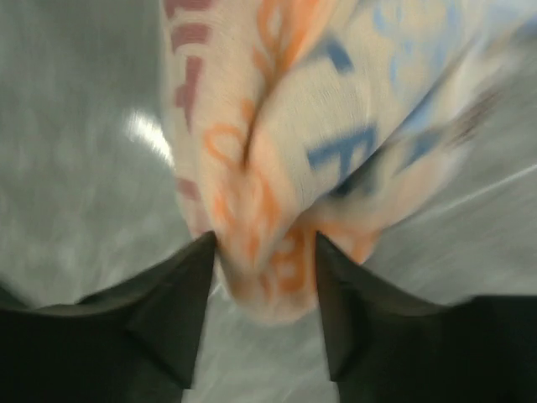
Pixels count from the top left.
How far the fingers are from the cloth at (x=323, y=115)?
[1] 6 cm
[2] 4 cm
[1] 6 cm
